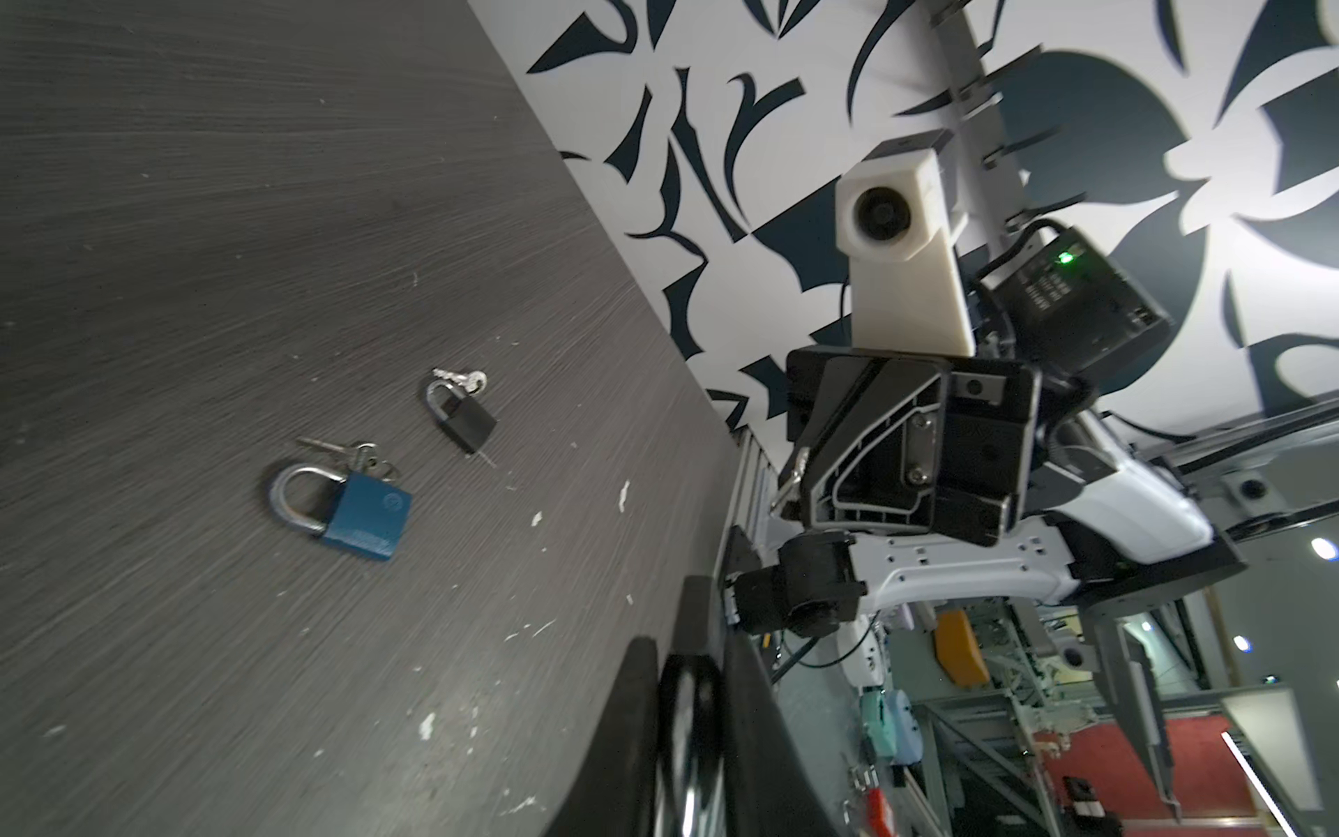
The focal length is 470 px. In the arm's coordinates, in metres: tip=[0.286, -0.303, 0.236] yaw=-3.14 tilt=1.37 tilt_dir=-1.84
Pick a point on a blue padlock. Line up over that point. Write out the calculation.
Blue padlock: at (365, 527)
Where the gripper would land: (245, 786)
Error right in the picture ≈ -0.007 m, ignoring height (the point only appears right of the landing spot because of the viewpoint)
Error up in the picture ≈ 0.100 m
Picture right, in the arm's axes = (cos(yaw), sin(yaw)) = (cos(-3.14), sin(-3.14)) = (-1.000, -0.002)
Picture up, in the arm's axes = (-sin(yaw), cos(yaw)) = (0.002, -1.000)
Move = error right × picture right + error up × picture up = -0.007 × (-1.000, -0.002) + 0.100 × (0.002, -1.000) = (0.007, -0.100) m
New position = tip + move = (0.286, -0.303) + (0.007, -0.100) = (0.293, -0.403) m
Length of the move = √(0.007² + (-0.100)²) = 0.100 m
Lined up already (within 0.02 m)? 0.100 ≥ 0.02, so no
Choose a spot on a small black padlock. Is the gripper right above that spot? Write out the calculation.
Small black padlock: at (467, 423)
Where the gripper would land: (245, 786)
Error right in the picture ≈ 0.023 m
Error up in the picture ≈ 0.192 m
Picture right, in the arm's axes = (cos(yaw), sin(yaw)) = (cos(-3.14), sin(-3.14)) = (-1.000, -0.002)
Picture up, in the arm's axes = (-sin(yaw), cos(yaw)) = (0.002, -1.000)
Move = error right × picture right + error up × picture up = 0.023 × (-1.000, -0.002) + 0.192 × (0.002, -1.000) = (-0.023, -0.192) m
New position = tip + move = (0.286, -0.303) + (-0.023, -0.192) = (0.263, -0.495) m
Length of the move = √((-0.023)² + (-0.192)²) = 0.193 m
Lined up (within 0.02 m)? 0.193 ≥ 0.02, so no
